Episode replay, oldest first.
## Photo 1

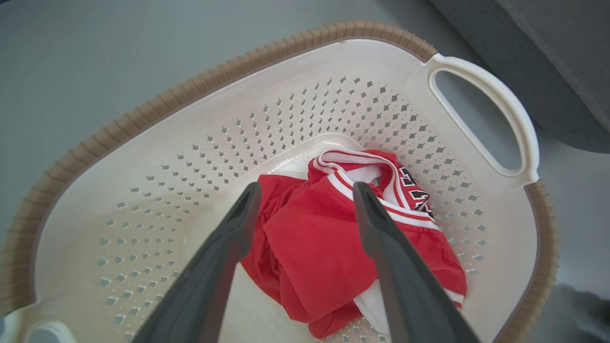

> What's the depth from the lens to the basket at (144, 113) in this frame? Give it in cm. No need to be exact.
~13cm
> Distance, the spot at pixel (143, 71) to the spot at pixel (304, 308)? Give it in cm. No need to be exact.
~32cm
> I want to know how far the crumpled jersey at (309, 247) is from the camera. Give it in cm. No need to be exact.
~19cm
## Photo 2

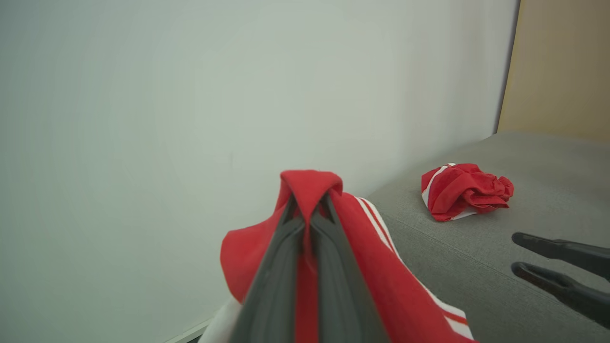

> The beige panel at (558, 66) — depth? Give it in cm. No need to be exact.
~90cm
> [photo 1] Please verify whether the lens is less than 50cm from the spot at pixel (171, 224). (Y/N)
Y
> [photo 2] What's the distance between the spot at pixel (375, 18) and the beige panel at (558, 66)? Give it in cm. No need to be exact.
~91cm
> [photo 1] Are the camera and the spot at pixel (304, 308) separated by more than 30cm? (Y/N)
N
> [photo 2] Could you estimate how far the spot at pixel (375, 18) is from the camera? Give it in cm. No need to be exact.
~62cm
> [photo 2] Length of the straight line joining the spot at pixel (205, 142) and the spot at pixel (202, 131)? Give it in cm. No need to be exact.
~2cm
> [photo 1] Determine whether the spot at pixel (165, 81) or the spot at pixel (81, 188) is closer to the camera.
the spot at pixel (81, 188)
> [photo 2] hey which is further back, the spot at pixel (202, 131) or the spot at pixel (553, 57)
the spot at pixel (553, 57)
